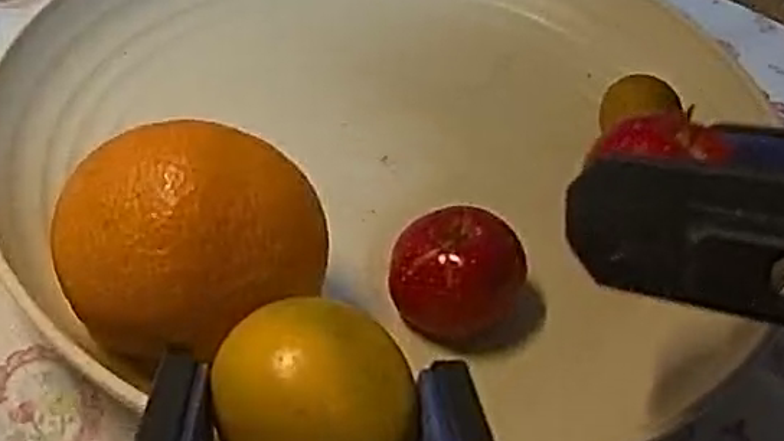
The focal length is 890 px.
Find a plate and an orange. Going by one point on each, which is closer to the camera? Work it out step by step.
Plate: at (422, 61), depth ≈ 24.6 cm
Orange: at (182, 224), depth ≈ 14.2 cm
Comparison: 14.2 < 24.6
Answer: orange
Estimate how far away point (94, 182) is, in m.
0.147
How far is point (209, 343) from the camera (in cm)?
14.7
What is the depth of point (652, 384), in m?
0.162
